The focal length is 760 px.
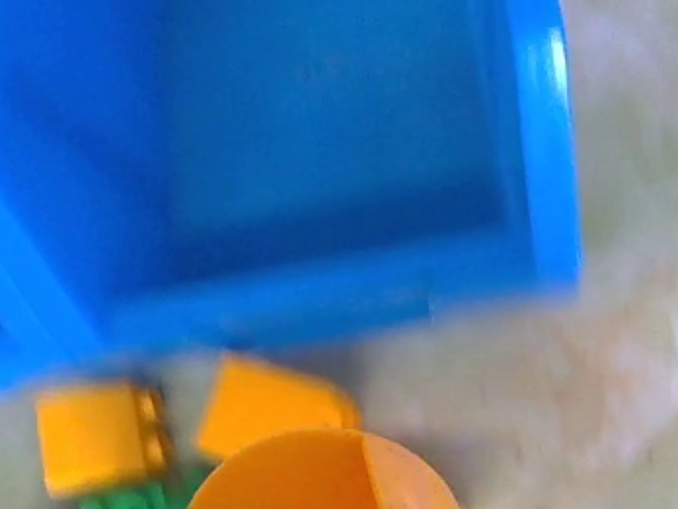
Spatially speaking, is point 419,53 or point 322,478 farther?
point 419,53

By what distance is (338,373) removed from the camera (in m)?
0.265

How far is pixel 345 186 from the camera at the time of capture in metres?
0.284

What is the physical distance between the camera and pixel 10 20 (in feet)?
0.697

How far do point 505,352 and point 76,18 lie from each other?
0.591 ft

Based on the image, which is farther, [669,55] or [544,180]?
[669,55]

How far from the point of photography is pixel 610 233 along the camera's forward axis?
25.8 centimetres

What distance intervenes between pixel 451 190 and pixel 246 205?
7.7 cm

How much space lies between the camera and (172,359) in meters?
0.281

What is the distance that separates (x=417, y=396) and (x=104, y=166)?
13.0 cm

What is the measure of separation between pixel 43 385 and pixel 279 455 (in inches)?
9.20

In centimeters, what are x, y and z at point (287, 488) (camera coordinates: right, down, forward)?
(-0.6, 2.6, 8.3)

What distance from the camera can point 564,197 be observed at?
188 mm

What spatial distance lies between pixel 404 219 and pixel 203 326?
0.288 feet

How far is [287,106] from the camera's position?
299mm

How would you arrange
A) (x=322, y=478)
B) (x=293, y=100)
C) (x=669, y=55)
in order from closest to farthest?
(x=322, y=478) → (x=669, y=55) → (x=293, y=100)

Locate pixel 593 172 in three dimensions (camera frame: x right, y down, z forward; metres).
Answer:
(0.087, -0.028, 0.266)

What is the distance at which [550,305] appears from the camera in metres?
0.255

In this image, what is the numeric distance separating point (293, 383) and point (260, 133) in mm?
108

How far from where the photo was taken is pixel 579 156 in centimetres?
26.8

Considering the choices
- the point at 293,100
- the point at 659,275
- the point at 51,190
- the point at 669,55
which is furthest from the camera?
the point at 293,100

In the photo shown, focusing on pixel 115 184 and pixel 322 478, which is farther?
pixel 115 184

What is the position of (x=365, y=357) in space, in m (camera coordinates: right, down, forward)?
(0.009, 0.036, 0.265)
